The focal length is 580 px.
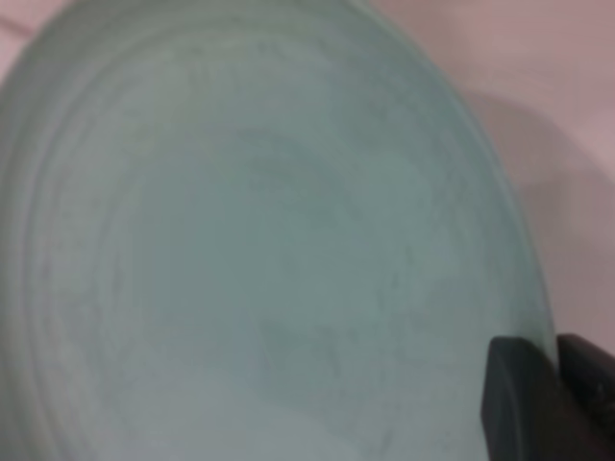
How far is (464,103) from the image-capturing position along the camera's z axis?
25.3 centimetres

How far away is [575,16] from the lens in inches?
9.10

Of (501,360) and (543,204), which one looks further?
(543,204)

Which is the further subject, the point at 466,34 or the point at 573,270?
the point at 466,34

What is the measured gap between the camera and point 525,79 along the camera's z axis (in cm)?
24.0

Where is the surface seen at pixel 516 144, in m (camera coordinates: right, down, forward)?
(0.087, -0.037, 0.239)

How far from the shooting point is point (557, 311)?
225 mm

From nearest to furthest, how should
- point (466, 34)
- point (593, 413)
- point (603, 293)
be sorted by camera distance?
point (593, 413) < point (603, 293) < point (466, 34)

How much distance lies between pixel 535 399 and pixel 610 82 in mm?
169

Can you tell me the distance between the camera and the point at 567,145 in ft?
0.75

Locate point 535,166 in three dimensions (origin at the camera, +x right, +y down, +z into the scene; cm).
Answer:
(9.3, -2.7, 23.4)

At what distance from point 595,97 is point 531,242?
0.196ft

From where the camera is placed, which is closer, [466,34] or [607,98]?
[607,98]

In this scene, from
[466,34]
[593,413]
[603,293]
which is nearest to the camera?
[593,413]

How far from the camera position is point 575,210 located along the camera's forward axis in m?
0.22

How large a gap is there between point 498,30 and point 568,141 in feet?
0.19

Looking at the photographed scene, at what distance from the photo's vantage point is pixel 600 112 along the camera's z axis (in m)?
0.22

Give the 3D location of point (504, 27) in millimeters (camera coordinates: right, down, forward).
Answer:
(85, -87, 247)

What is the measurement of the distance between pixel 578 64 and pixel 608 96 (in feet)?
0.06

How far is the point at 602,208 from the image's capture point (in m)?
0.22

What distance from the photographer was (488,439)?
0.393ft
